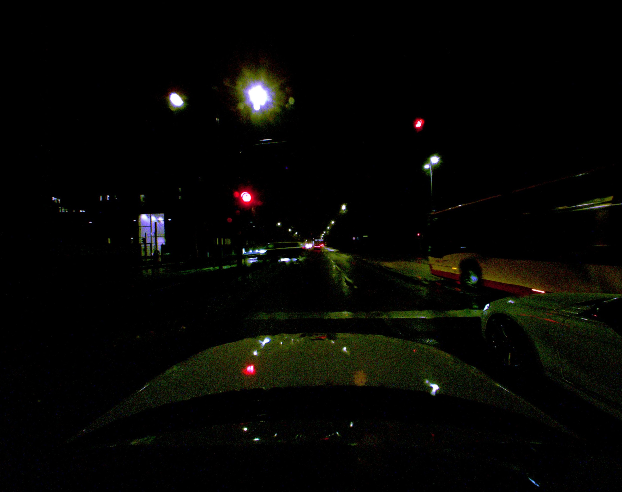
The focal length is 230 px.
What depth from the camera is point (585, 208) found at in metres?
5.67

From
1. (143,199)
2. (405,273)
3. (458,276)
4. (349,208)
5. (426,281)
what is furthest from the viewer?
(349,208)

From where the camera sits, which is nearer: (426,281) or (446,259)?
(446,259)

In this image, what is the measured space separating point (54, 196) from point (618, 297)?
597 centimetres

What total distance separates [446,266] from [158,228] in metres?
31.6

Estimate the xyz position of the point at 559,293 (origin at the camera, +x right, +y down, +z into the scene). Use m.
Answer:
(2.88, 0.56, 2.75)

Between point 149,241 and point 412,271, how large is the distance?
29.8m

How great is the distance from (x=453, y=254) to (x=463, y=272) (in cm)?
75

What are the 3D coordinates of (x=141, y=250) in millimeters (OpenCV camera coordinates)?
(-24237, 875, 32527)

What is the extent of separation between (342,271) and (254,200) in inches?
270

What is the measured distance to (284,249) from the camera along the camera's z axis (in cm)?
2346

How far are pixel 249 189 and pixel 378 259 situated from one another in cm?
1520

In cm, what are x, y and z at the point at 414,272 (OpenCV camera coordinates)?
(524, 144, 1226)

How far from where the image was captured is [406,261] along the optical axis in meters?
18.5

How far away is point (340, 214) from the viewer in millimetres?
57851

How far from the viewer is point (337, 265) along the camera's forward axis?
54.4ft

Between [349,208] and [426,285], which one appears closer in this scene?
[426,285]

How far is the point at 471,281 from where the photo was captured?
285 inches

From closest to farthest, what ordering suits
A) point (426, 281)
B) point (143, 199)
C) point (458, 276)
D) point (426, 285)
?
point (458, 276), point (426, 285), point (426, 281), point (143, 199)

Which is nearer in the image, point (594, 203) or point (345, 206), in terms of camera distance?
point (594, 203)

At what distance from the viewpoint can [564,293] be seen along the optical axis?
8.73 ft

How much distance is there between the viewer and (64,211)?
2861 mm

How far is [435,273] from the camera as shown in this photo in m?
9.37
